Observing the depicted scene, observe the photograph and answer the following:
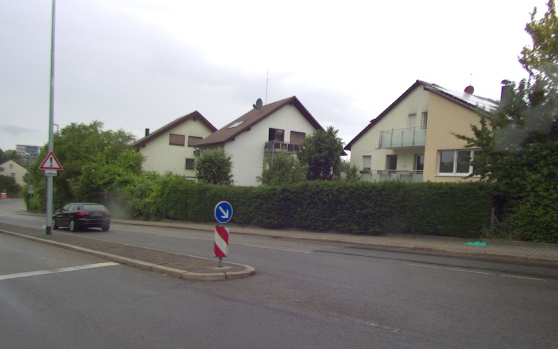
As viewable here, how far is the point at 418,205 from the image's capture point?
46.3 ft

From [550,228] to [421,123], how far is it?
15304 millimetres

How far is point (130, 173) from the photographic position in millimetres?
36448

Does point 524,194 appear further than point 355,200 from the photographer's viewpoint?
No

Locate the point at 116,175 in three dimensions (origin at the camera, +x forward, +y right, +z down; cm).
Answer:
(3461, -1457, 8)

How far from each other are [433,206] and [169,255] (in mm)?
9422

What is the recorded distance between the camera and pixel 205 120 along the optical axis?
5079 cm

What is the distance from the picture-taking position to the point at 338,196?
16656mm

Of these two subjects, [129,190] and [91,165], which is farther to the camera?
[91,165]

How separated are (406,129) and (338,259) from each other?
13920mm

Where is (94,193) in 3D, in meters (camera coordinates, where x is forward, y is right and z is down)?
(37.47, -17.89, 1.79)

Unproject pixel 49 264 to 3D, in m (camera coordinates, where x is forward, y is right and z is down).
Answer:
(9.32, -5.55, 2.13)

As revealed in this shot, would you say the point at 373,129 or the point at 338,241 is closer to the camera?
the point at 338,241

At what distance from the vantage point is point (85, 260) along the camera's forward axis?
386 inches

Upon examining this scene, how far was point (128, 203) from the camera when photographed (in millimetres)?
32353

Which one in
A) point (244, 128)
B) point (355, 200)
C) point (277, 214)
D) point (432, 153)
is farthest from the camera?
point (244, 128)

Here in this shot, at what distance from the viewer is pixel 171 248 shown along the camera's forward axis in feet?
41.2

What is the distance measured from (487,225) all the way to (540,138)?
10.3ft

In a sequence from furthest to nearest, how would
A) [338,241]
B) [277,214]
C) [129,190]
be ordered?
[129,190], [277,214], [338,241]

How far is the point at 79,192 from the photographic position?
37547mm

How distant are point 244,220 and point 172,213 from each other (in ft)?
24.5

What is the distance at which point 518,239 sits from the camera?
11905 mm

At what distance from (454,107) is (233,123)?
29.4m
